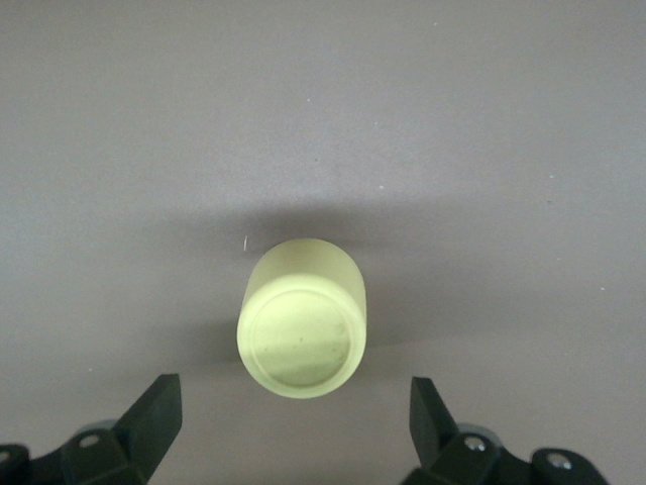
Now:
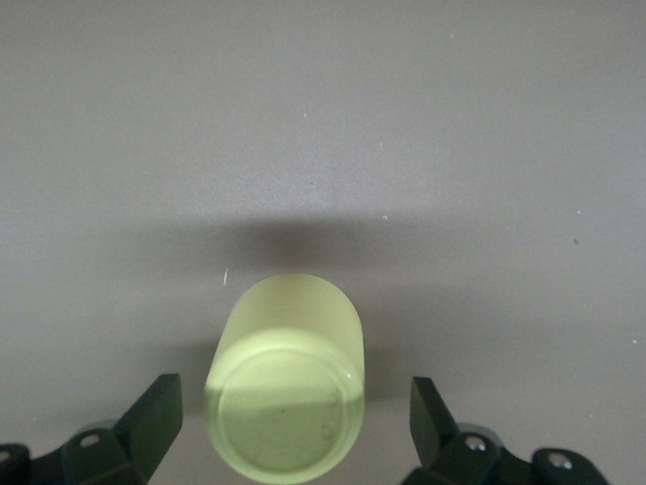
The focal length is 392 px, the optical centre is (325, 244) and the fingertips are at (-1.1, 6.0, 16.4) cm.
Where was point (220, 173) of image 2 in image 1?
[237, 154]
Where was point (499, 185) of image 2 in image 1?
[481, 155]
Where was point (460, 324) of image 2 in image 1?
[452, 283]
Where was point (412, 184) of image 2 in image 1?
[404, 157]
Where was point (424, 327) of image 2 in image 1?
[420, 288]
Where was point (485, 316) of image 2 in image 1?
[473, 274]
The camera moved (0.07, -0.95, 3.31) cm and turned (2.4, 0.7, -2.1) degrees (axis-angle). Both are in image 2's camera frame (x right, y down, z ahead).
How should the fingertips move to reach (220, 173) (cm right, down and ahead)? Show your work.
In image 1: (237, 154)
Lens distortion: small
Without the rotation = (237, 154) rotated by (-2.4, -0.7, 2.1) degrees = (236, 168)
Disparity in x = 236 - 220 = 16 px
Pixels from centre = 236 - 325 = -89 px
Depth = (focal length * move right - pixels from centre * move ahead) / disparity = (392 * 0.07 - (-89) * 3.31) / 16 = (27.44 - (-294.59)) / 16 = 322.03 / 16 = 20.1 cm
Right of the camera = (x - centre x) * depth / focal length = (220 - 325) * 20.1 / 392 = -5.4 cm
Down from the camera = (y - centre y) * depth / focal length = (173 - 244) * 20.1 / 392 = -3.6 cm
Offset = (right, down, depth) - fingertips = (-5.4, -3.6, 20.1) - (-1.1, 6.0, 16.4) = (-4.3, -9.6, 3.7) cm
Between the fingers? no
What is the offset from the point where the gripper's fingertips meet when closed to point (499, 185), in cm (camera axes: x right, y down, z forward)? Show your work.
In image 1: (481, 155)
Lens distortion: small
Without the rotation = (481, 155) rotated by (-2.4, -0.7, 2.1) degrees = (477, 178)
Disparity in x = 477 - 499 = -22 px
Pixels from centre = 477 - 325 = 152 px
Depth = (focal length * move right - pixels from centre * move ahead) / disparity = (392 * 0.07 - 152 * 3.31) / (-22) = (27.44 - 503.12) / (-22) = -475.68 / (-22) = 21.6 cm
Right of the camera = (x - centre x) * depth / focal length = (499 - 325) * 21.6 / 392 = 9.6 cm
Down from the camera = (y - centre y) * depth / focal length = (185 - 244) * 21.6 / 392 = -3.3 cm
Offset = (right, down, depth) - fingertips = (9.6, -3.3, 21.6) - (-1.1, 6.0, 16.4) = (10.7, -9.3, 5.2) cm
Between the fingers? no
